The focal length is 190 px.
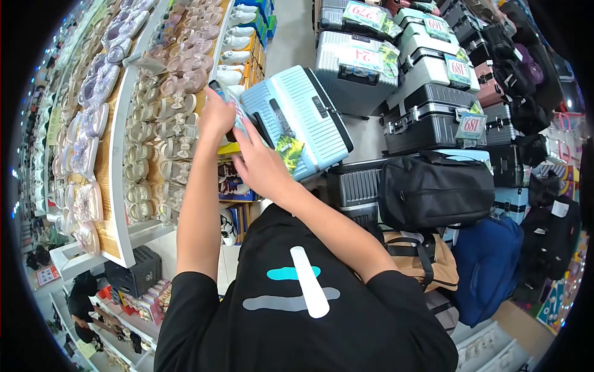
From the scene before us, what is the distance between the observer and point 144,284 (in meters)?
1.11

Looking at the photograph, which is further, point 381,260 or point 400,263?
point 400,263

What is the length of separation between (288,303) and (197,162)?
0.893ft

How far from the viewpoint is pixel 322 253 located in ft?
1.25

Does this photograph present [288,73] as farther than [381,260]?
Yes

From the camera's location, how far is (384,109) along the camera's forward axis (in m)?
1.24

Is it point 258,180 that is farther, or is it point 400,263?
point 400,263

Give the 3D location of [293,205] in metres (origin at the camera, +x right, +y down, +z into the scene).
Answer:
(-0.020, 0.032, 0.334)

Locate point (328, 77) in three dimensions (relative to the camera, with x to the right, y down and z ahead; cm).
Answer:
(11.1, -51.5, 78.2)

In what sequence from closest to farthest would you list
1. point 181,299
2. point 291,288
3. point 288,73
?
1. point 181,299
2. point 291,288
3. point 288,73

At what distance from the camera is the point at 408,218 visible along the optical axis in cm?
51.8

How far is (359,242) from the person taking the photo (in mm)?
322

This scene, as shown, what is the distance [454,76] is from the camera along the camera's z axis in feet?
1.98

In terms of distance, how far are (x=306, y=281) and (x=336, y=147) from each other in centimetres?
50.5

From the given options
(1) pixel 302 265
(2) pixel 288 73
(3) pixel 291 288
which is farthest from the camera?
(2) pixel 288 73

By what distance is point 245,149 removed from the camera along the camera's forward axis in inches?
12.70

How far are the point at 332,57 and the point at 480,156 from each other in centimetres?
86.2

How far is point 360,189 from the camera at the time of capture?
27.71 inches

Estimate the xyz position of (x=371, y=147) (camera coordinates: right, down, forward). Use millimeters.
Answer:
(494, -296, 1325)

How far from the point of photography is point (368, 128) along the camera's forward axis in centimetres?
131.7

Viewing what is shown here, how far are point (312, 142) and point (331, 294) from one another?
21.26 inches

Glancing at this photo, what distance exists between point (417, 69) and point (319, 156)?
73.8 centimetres

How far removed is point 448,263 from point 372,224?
342 millimetres
